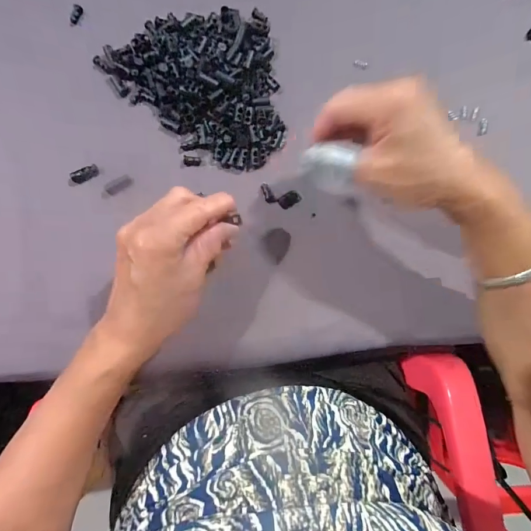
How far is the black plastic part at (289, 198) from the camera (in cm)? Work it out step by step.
Opposite edges: (280, 206), (298, 193)
Real size ≈ 2.1 cm
Apparent size = √((298 − 280)² + (206 − 193)²) = 22 px
Focal length ≈ 340 px
Distance = focal length × real size / apparent size = 340 × 2.1 / 22 = 32.5 cm
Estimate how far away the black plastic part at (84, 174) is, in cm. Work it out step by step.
Opposite edges: (69, 181), (98, 168)
Real size ≈ 2.9 cm
Apparent size = √((98 − 69)² + (181 − 168)²) = 32 px
Distance = focal length × real size / apparent size = 340 × 2.9 / 32 = 30.8 cm
